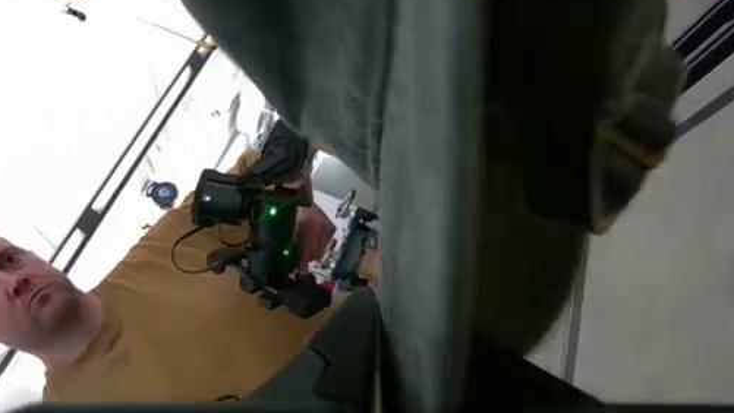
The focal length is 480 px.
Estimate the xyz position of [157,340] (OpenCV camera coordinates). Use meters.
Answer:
(-0.353, 0.225, 0.766)

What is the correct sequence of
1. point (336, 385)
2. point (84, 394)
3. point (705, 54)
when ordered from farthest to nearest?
point (84, 394) → point (705, 54) → point (336, 385)

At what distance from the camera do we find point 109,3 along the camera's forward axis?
9.354ft

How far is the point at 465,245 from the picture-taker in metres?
0.070

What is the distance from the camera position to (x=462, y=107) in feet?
0.220

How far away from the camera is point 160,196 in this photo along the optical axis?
4749mm

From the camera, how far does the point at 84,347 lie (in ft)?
2.545

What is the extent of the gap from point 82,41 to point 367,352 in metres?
3.304

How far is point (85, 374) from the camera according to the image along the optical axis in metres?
0.762

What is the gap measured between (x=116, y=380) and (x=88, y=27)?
8.933 ft

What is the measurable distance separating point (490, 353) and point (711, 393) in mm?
1729

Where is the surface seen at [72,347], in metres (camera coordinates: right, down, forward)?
(-0.503, 0.241, 0.765)

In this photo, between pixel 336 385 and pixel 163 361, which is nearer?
pixel 336 385

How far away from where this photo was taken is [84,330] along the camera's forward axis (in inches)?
30.46

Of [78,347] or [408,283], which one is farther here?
[78,347]

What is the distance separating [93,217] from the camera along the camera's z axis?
8.024 ft

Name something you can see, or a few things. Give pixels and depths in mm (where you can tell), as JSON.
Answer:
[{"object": "ochre shirt", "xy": [161, 339], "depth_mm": 766}, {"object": "hat", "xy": [336, 44]}]

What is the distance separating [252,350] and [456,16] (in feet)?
2.474
